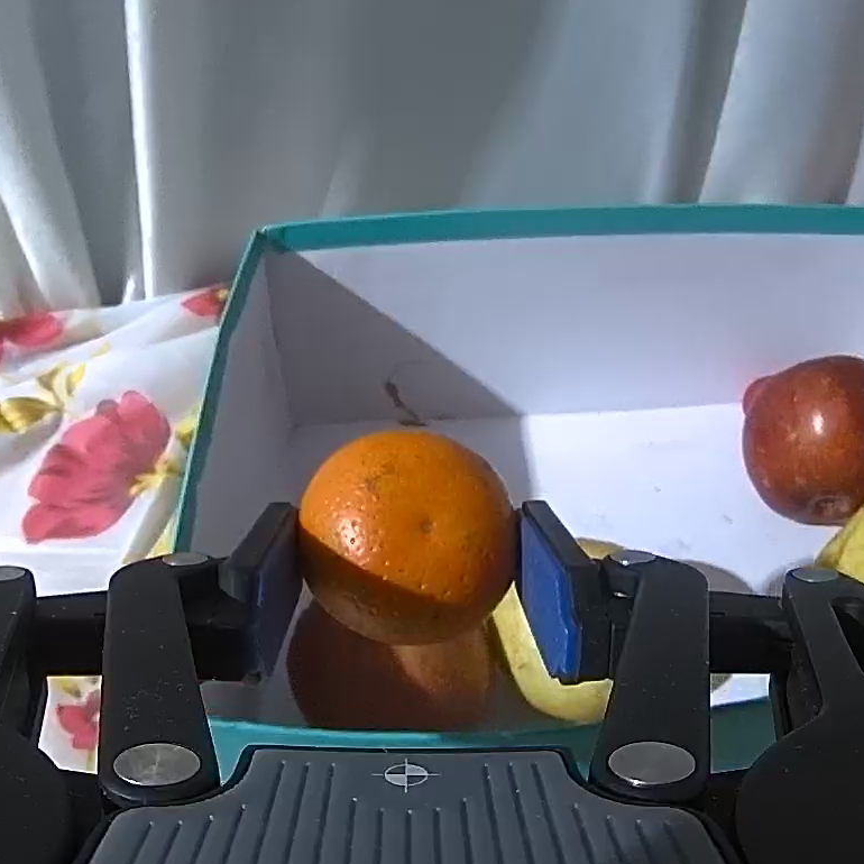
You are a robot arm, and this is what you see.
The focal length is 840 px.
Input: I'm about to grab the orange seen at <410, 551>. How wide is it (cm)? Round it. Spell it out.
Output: Three centimetres
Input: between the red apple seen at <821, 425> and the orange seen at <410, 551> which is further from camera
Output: The red apple
